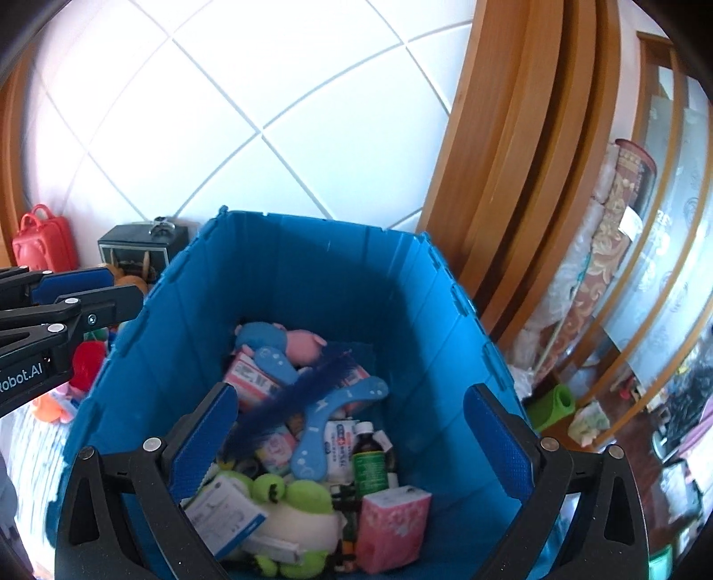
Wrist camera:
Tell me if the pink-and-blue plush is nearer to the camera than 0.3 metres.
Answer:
No
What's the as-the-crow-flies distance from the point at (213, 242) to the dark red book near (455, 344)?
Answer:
Dark red book not found
